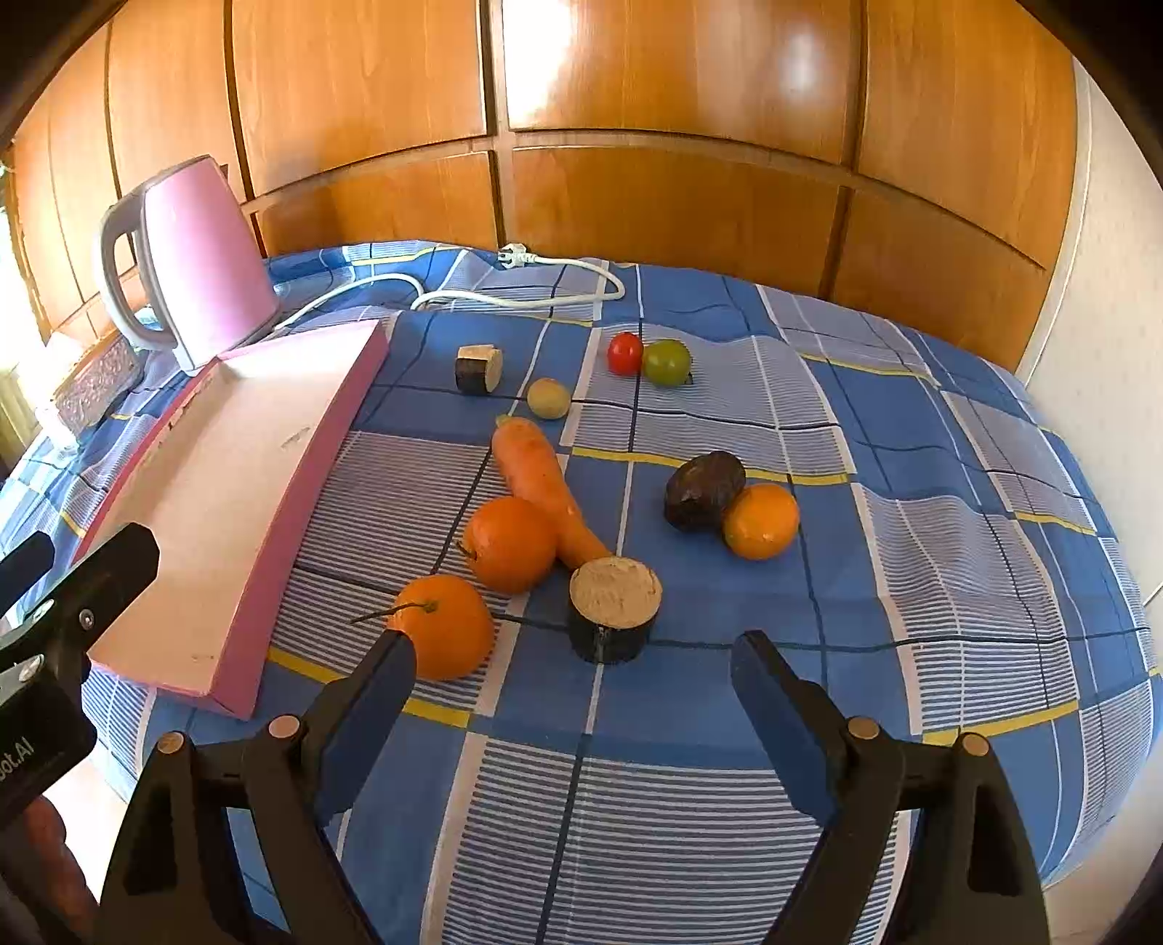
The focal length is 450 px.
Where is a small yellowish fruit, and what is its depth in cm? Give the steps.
Position in the image: (547, 398)
Opposite edges: (524, 399), (570, 399)
Size in pixels = 570 − 524 = 46 px
Actual size ≈ 2.8 cm
Distance = focal length × actual size / size in pixels = 450 × 2.8 / 46 = 27.4 cm
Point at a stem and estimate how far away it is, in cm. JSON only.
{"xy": [428, 606], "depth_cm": 14.7}
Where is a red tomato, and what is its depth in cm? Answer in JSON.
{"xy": [624, 353], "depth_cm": 28.9}
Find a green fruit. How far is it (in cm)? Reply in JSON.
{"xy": [666, 360], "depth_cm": 27.8}
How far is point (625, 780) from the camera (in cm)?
13.3
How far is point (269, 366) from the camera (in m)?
0.319
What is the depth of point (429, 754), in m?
0.139
